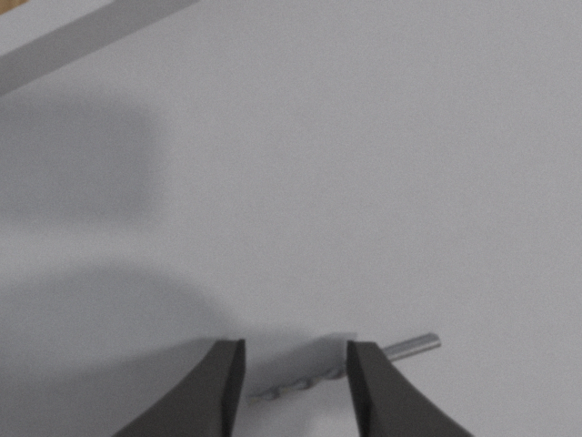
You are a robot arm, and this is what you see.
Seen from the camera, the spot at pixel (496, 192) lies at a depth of 112 millimeters.
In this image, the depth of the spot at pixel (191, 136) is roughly 108 millimeters.
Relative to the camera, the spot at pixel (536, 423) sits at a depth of 124 millimeters.
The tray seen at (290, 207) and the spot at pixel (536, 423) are 94 millimeters apart.
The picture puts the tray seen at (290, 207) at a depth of 112 millimeters.
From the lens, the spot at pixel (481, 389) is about 122 millimeters away.
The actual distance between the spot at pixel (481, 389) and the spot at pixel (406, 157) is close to 69 millimeters.
